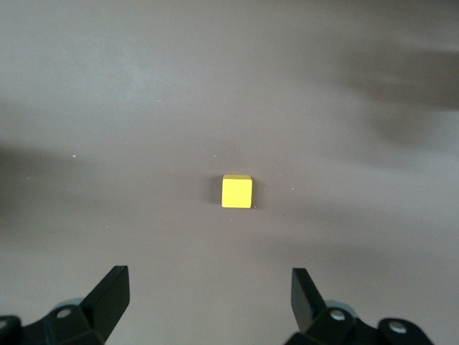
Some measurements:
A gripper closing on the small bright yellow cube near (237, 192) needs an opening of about 5 centimetres.
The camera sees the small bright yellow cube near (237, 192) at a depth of 47 centimetres.
